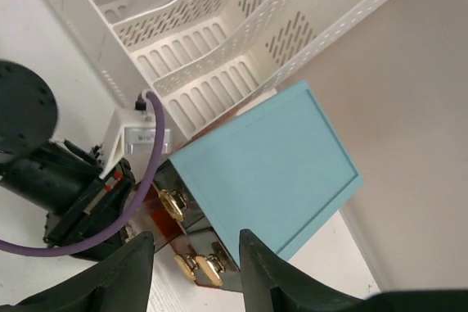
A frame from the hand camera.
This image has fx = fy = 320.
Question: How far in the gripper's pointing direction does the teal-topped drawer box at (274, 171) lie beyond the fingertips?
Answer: 7.0 in

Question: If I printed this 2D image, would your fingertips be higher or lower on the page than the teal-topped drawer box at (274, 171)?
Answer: Lower

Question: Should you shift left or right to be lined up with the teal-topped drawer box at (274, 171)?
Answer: Right

